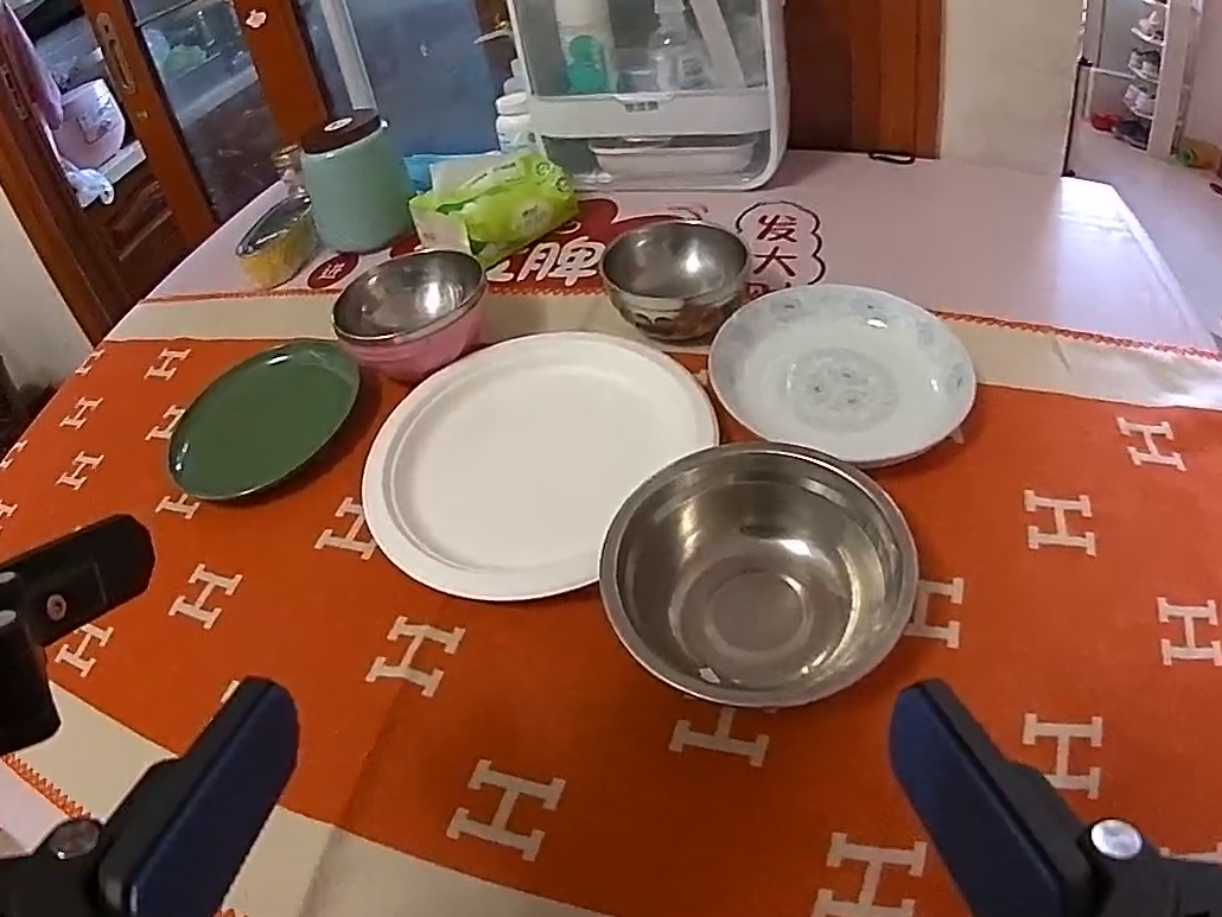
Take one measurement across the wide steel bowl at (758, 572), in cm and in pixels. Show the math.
Physical size ≈ 15.3 cm
Opposite edges: (599, 575), (918, 575)
Size in pixels = 918 - 599 = 319 px
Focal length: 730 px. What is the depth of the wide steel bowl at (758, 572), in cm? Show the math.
Distance = focal length × physical size / size in pixels = 730 × 15.3 / 319 = 35.0 cm
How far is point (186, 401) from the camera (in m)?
0.59
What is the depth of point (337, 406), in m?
0.53
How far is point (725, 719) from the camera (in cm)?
33.4
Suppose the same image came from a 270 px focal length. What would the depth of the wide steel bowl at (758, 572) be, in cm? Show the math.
Distance = focal length × physical size / size in pixels = 270 × 15.3 / 319 = 12.9 cm
